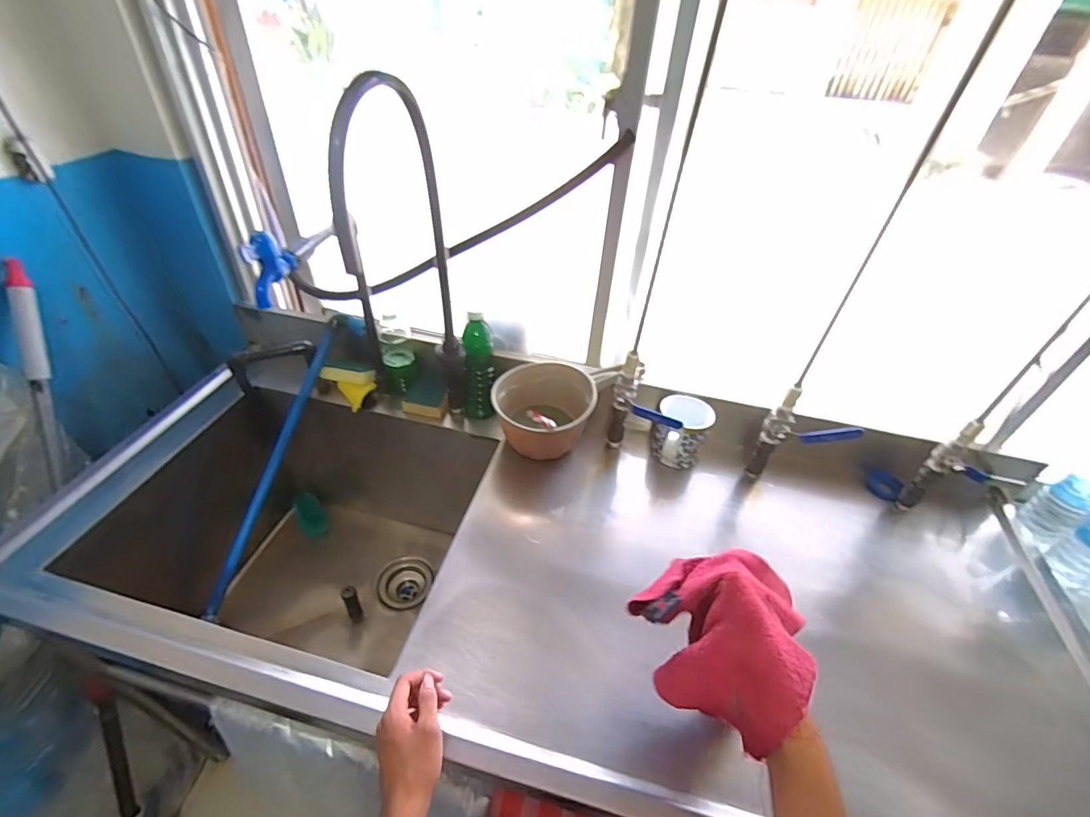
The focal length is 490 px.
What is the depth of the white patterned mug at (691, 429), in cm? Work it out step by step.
Edge pixels: (693, 396), (667, 466)
Actual size ~ 13.2 cm
Size in the image = sqrt((693 - 667)**2 + (466 - 396)**2) = 75 px
Depth = focal length * actual size / size in the image = 490 * 13.2 / 75 = 86.2 cm
